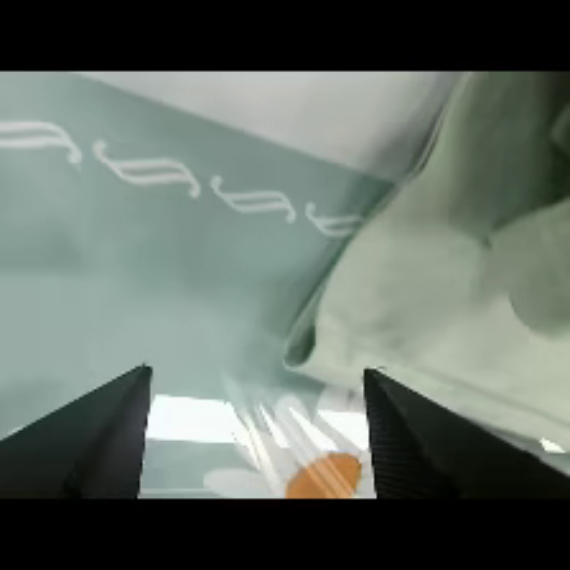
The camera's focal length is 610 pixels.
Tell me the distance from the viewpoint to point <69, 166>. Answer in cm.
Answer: 17.2 centimetres, roughly.
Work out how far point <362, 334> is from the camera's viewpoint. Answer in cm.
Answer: 24.7 centimetres.
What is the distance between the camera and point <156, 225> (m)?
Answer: Roughly 0.190 metres from the viewpoint.
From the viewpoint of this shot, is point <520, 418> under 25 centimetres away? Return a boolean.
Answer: False
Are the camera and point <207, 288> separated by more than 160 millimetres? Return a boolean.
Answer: True
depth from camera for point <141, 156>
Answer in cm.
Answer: 17.9 centimetres from the camera.
